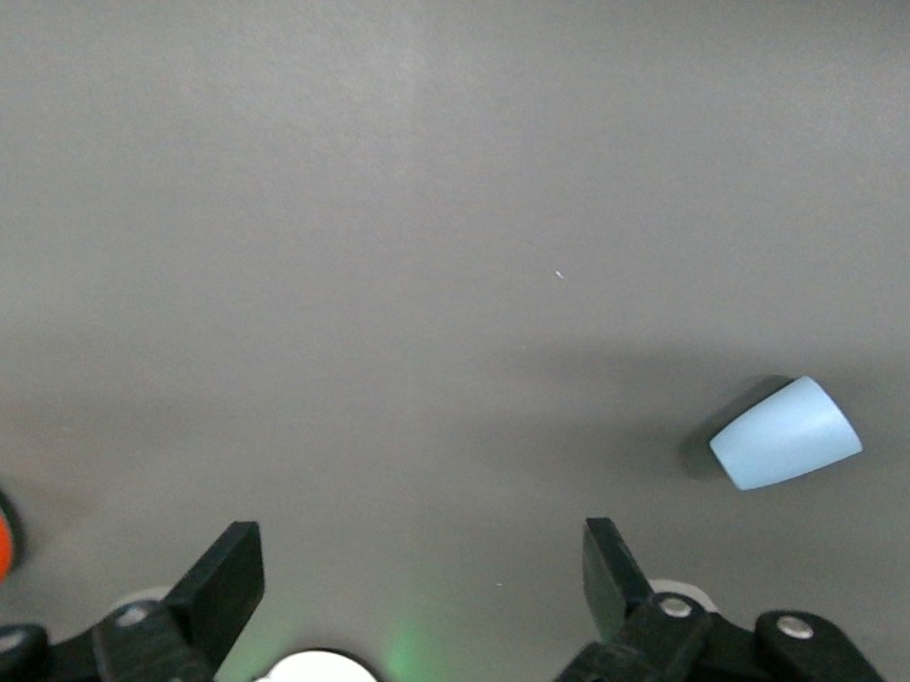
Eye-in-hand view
Q: Distance between end-effector fingertips and the cup at (787, 434)? I need it in millimetres. Format: JSON
A: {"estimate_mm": 443}
